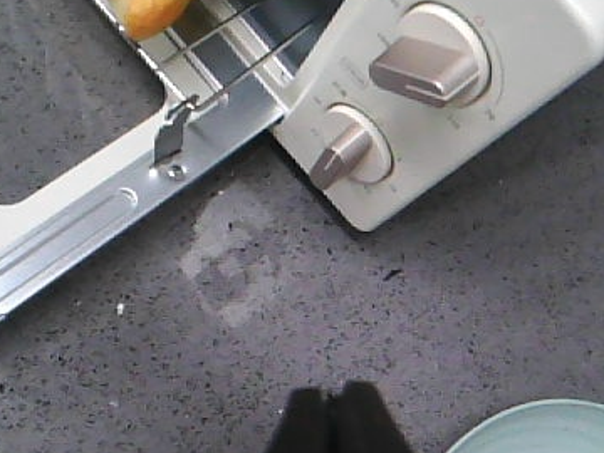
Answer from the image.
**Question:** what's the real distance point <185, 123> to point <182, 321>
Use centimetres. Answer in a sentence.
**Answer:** Going straight from point <185, 123> to point <182, 321> covers 8.8 cm.

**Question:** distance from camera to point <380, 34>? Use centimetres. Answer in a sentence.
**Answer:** Relative to the camera, point <380, 34> sits at a depth of 29.5 cm.

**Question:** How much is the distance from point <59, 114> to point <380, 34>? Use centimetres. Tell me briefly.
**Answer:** Straight-line distance, point <59, 114> to point <380, 34>: 16.2 cm.

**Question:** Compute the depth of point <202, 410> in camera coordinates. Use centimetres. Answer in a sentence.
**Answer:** From the viewpoint of this photo, point <202, 410> is 36.0 cm away.

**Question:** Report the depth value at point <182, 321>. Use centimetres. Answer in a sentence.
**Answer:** The range from the camera to point <182, 321> is 37.0 cm.

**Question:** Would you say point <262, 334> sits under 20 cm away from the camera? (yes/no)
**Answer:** No

